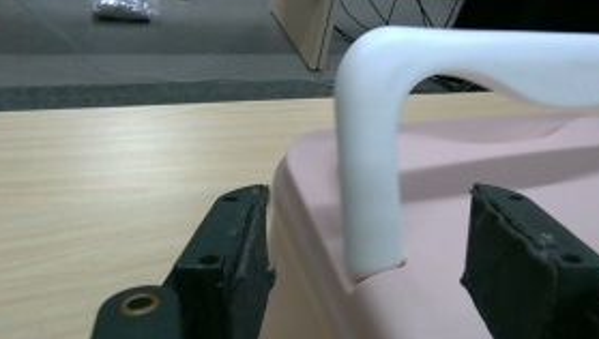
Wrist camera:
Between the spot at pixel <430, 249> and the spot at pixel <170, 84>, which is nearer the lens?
spot at pixel <430, 249>
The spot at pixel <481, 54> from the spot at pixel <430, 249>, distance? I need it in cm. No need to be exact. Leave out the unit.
7
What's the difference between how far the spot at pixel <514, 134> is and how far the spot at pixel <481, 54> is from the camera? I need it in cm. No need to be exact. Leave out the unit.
7
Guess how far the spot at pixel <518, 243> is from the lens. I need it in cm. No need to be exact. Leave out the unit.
8
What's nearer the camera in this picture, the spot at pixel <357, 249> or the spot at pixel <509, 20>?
spot at pixel <357, 249>
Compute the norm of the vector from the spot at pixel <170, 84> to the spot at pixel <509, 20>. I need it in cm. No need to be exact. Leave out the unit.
110
